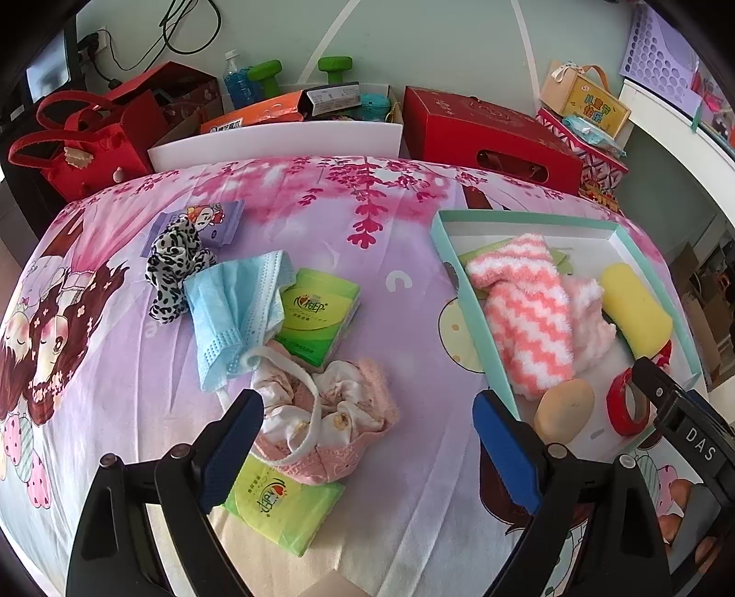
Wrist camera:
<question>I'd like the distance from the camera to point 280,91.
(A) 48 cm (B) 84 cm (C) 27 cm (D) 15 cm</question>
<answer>A</answer>
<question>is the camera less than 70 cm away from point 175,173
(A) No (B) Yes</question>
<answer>B</answer>
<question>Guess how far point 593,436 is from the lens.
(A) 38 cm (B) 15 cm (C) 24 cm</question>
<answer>B</answer>
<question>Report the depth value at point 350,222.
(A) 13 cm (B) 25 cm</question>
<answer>B</answer>
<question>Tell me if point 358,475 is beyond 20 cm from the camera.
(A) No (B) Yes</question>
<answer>A</answer>
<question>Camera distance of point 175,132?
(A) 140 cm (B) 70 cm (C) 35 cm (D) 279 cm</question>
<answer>C</answer>
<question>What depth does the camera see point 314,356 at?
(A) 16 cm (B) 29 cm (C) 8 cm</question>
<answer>A</answer>
